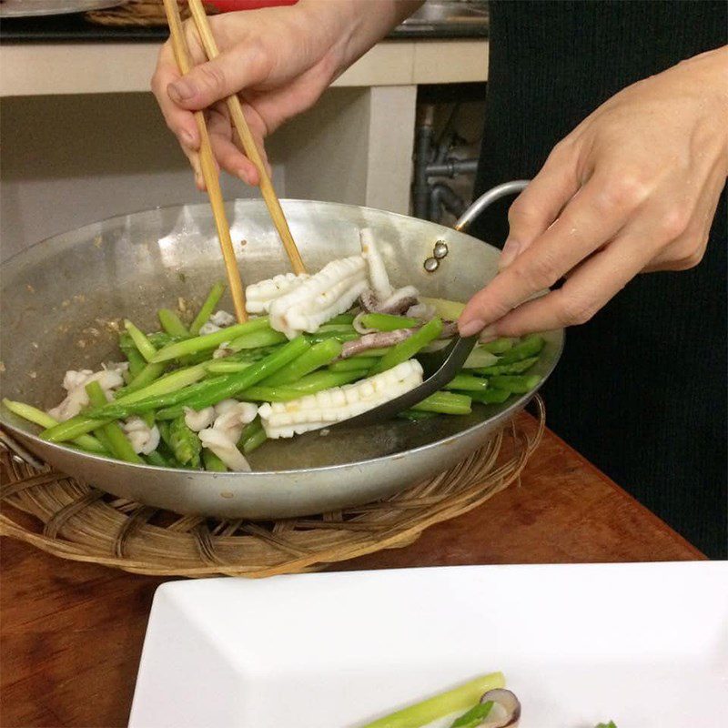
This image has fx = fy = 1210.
the white squid piece at x=338, y=402 major axis length:
93 millimetres.
the asparagus spear at x=127, y=399 grasp width:
11 millimetres.
distance camera to the white squid piece at x=338, y=402:
678 millimetres.
